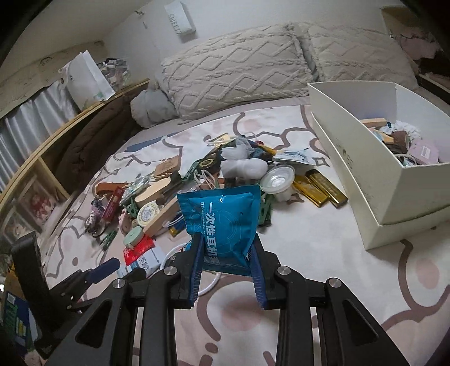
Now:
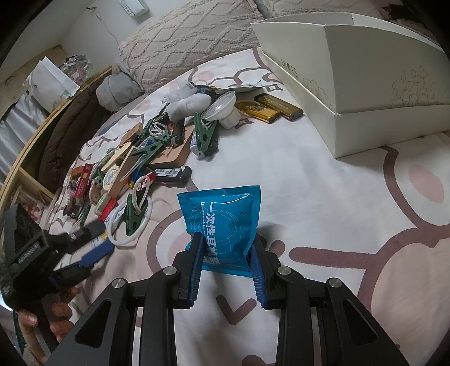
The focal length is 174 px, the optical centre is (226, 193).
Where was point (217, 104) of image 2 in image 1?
[274, 174]
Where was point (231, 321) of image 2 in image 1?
out of view
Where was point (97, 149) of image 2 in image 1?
[125, 166]
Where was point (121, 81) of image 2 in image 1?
[158, 99]
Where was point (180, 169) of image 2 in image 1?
hidden
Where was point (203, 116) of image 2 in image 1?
[261, 186]
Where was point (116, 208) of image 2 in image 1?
[154, 250]
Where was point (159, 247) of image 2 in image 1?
[210, 306]
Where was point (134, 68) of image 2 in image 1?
[174, 90]
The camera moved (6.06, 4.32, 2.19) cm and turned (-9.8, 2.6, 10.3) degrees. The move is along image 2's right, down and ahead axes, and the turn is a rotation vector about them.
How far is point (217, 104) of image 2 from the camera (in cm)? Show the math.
Same point in image 1: (274, 174)
Lens distortion: too large to triangulate
Depth by eye ≈ 20.9 cm
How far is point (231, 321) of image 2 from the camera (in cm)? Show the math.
Same point in image 1: out of view, so can't triangulate
Depth by eye ≈ 9.5 cm
